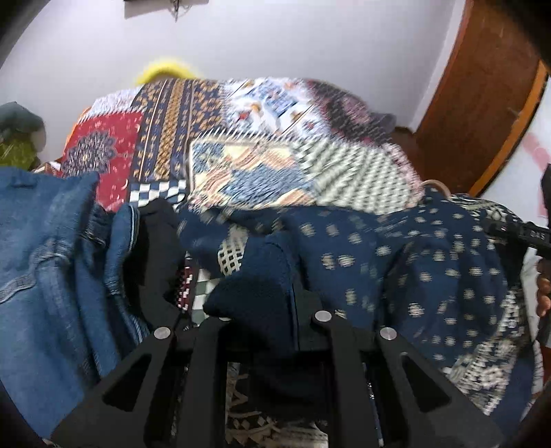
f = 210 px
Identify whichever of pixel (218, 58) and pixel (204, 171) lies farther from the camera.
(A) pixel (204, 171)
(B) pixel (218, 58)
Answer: (B) pixel (218, 58)
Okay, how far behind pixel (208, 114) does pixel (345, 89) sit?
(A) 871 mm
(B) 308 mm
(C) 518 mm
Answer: (A) 871 mm
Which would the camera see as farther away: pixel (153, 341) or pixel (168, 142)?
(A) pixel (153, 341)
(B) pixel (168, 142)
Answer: (B) pixel (168, 142)
